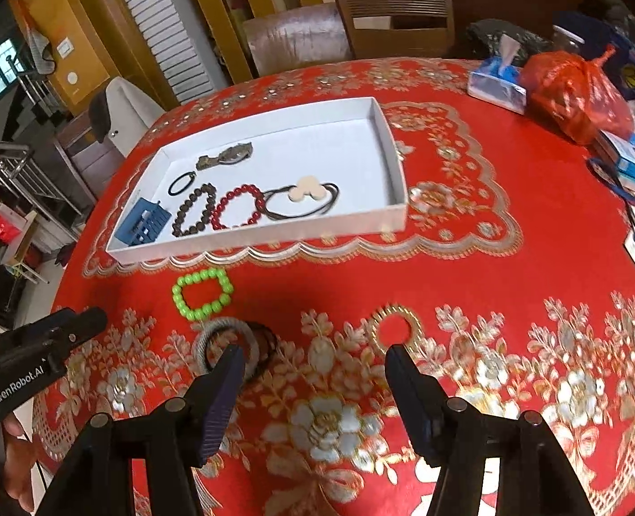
I need to know which is nearer the camera, point column 84, row 256 or point column 485, row 257. Answer in a sentence.
Of point column 84, row 256 and point column 485, row 257, nearest the camera position is point column 485, row 257.
How far away does point column 380, row 509 sit from the point where this was shot? Answer in a sentence.
Judging by eye, point column 380, row 509 is 12.1 centimeters from the camera.
I want to know how far point column 130, row 267 is from the camera. Answer in a sentence.
Looking through the camera, point column 130, row 267 is about 28.4 centimeters away.
i need the depth for point column 102, row 150
Answer in a sentence.
From where the picture was taken, point column 102, row 150 is about 74.1 centimeters away.
Taking depth into account, what's the distance between point column 380, row 509 and point column 315, row 56? Answer in a sentence.
The estimated distance from point column 315, row 56 to point column 380, row 509 is 111.4 centimeters.
Need depth of point column 399, row 472 from the camera. Answer in a sentence.
In this image, the depth of point column 399, row 472 is roughly 13.4 centimeters.
what is distance between point column 399, row 472 and point column 485, row 257
Answer in a sentence.
Measured point to point, point column 399, row 472 and point column 485, row 257 are 18.0 centimeters apart.
